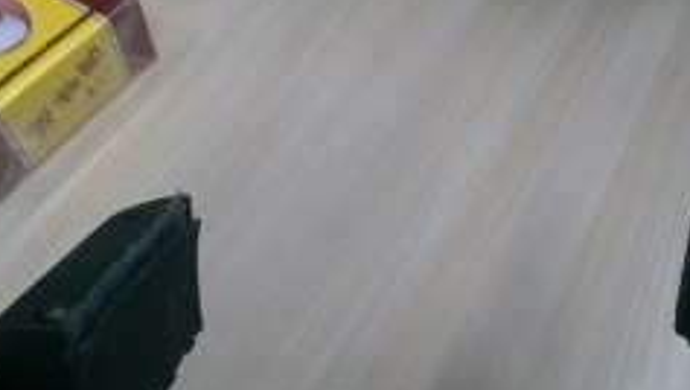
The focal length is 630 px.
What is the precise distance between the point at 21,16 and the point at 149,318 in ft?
0.384

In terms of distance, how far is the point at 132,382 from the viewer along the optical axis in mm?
75

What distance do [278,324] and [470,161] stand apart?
6.6cm

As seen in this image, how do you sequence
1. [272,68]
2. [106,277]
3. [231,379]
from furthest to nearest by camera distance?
[272,68]
[231,379]
[106,277]

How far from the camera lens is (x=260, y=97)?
0.178m

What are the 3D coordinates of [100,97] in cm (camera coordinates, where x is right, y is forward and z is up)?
(-6.5, 17.3, 2.6)

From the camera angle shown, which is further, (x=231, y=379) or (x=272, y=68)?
(x=272, y=68)

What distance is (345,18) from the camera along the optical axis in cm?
19.5

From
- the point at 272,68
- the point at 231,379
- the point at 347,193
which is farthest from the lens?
the point at 272,68

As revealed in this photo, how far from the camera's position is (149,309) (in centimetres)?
7.8

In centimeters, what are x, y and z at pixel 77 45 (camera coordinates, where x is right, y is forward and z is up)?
(-6.5, 15.7, 3.6)

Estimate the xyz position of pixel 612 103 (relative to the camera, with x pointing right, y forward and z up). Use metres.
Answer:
(0.078, 0.179, 0.027)

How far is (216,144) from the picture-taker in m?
0.170

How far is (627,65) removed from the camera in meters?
0.186

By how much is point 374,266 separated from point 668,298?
0.072 m

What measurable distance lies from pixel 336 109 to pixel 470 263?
0.057 metres

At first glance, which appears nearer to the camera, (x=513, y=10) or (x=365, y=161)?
(x=365, y=161)

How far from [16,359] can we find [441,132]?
0.421 feet

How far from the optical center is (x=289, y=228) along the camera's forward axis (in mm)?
157

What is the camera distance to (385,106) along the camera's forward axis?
17.7cm

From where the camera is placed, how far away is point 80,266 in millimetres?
74

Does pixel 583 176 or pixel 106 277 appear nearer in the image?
pixel 106 277

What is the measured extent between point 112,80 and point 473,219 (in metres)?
0.103
